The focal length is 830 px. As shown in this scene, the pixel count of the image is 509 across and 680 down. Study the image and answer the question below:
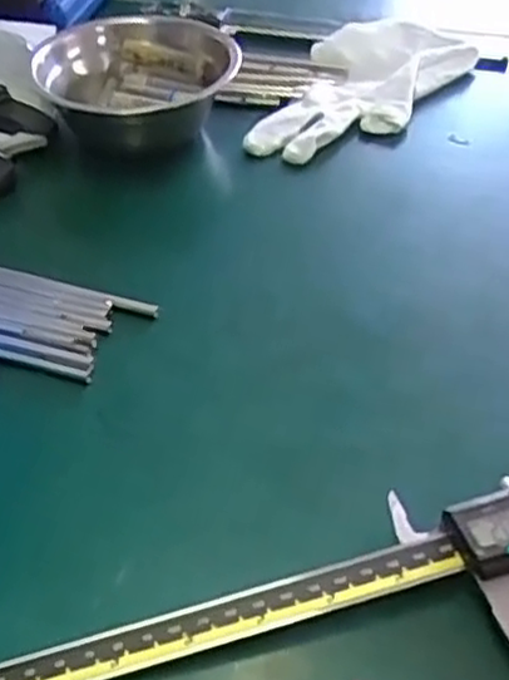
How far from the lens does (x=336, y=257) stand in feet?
1.44

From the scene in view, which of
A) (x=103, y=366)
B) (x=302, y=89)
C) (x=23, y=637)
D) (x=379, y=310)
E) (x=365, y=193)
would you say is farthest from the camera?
(x=302, y=89)

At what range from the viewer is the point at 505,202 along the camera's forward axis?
1.562ft

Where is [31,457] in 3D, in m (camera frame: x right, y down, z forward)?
(-0.093, 0.049, 0.339)

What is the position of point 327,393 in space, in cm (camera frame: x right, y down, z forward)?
(3.3, 2.4, 38.2)

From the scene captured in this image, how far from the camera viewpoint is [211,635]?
0.909 ft

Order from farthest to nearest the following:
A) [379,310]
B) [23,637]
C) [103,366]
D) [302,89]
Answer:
[302,89], [379,310], [103,366], [23,637]

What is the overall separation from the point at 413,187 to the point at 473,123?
0.08m

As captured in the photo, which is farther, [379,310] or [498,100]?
[498,100]

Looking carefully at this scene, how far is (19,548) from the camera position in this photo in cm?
31.1

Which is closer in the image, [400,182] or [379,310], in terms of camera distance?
[379,310]

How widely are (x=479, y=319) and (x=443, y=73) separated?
0.22 meters

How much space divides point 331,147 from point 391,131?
0.136 ft

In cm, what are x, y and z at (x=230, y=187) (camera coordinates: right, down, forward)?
(-1.5, -8.9, 49.0)

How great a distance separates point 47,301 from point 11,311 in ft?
0.06

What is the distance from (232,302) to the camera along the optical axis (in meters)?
0.42

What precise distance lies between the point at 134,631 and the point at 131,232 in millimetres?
253

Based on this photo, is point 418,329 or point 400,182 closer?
point 418,329

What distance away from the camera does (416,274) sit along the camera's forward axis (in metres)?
0.44

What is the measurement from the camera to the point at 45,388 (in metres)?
0.37

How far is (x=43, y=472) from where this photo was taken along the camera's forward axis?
33.4cm

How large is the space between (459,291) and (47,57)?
278mm

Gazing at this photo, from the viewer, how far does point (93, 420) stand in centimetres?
35.4
